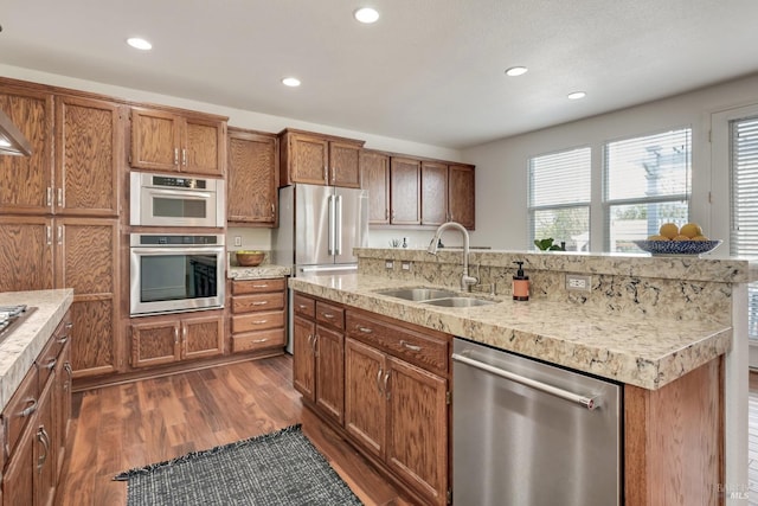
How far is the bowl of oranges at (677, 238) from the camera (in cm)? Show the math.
Edges: (633, 241), (721, 241)
Real span ≈ 32.8 cm
Apparent span = 721 − 633 = 88 px
Focal length ≈ 390 px
Distance = focal length × real span / apparent span = 390 × 32.8 / 88 = 145.4 cm
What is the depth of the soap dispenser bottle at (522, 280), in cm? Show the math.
Edges: (521, 261), (521, 301)
Real span ≈ 19.1 cm
Apparent span = 301 − 261 = 40 px
Distance = focal length × real span / apparent span = 390 × 19.1 / 40 = 186.2 cm
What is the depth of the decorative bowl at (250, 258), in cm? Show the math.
Edges: (235, 256), (265, 256)
Real span ≈ 31.9 cm
Apparent span = 265 − 235 = 30 px
Distance = focal length × real span / apparent span = 390 × 31.9 / 30 = 414.7 cm
